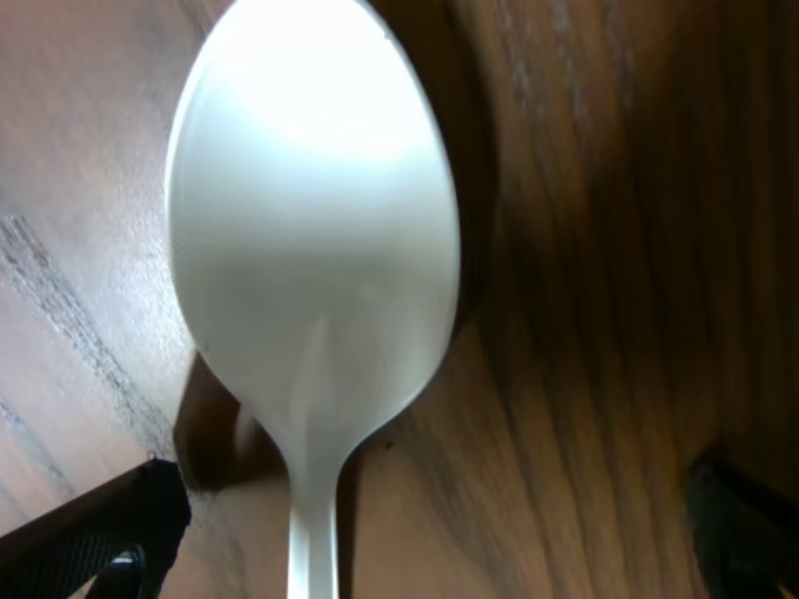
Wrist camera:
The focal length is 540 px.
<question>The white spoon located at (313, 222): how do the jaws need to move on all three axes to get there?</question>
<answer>1.5 cm left / 4.9 cm up / 0.1 cm forward.</answer>
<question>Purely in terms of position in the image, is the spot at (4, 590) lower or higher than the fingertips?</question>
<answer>Lower.</answer>
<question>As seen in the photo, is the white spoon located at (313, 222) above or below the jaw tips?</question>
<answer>Above.</answer>
